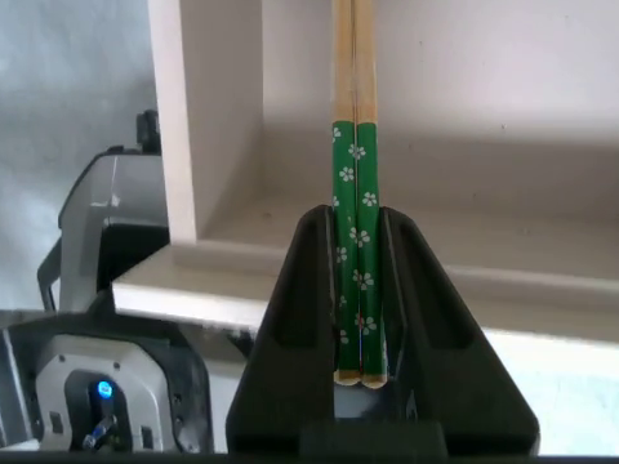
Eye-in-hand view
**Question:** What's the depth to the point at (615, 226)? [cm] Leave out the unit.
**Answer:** 32.3

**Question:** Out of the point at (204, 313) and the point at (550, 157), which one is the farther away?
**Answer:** point at (550, 157)

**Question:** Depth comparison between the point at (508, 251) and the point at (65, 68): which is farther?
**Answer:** point at (65, 68)

